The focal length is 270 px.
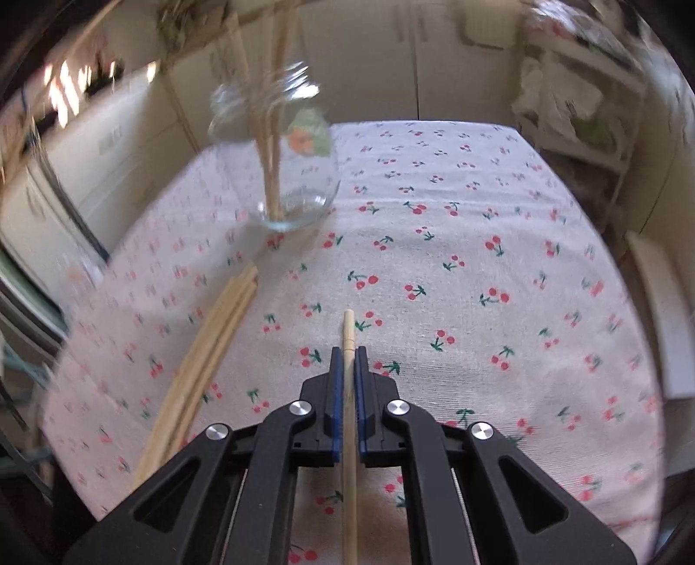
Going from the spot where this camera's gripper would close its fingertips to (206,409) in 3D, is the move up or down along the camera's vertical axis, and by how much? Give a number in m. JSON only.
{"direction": "down", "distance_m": 0.030}

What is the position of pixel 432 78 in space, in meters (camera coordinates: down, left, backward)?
(-0.684, -0.267, -0.629)

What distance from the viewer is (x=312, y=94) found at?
5.29 inches

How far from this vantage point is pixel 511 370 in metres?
0.110

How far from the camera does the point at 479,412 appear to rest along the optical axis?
0.336ft

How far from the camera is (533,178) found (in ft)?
0.645

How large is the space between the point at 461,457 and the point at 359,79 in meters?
1.006

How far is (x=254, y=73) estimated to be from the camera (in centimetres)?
13.0

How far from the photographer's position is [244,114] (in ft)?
0.414

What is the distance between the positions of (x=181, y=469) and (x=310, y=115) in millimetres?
186

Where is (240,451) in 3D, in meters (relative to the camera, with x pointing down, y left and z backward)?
(0.046, 0.031, -0.061)

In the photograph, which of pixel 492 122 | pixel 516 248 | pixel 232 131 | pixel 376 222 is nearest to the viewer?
pixel 232 131

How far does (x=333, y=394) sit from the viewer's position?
8.6cm

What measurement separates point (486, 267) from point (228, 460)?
164 mm

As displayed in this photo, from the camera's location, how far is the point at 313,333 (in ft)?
0.476

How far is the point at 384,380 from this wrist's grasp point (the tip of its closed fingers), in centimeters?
3.6

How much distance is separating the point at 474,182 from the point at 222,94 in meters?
0.210

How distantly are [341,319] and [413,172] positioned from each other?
6.34 inches

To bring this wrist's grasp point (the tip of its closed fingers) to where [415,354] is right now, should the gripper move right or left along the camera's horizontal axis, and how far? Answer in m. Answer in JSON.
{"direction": "right", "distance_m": 0.032}

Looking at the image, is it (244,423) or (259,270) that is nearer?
(244,423)

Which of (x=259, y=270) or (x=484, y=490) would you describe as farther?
(x=259, y=270)

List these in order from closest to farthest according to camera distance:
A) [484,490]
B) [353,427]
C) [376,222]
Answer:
[484,490]
[353,427]
[376,222]

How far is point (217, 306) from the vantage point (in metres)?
0.164

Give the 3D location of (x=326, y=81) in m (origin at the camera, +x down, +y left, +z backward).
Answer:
(-0.749, 0.083, -0.740)

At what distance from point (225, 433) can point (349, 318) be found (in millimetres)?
92

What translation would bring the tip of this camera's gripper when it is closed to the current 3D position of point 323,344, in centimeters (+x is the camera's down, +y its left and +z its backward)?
(-0.8, 1.5, -1.1)

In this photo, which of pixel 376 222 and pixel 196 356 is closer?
pixel 196 356
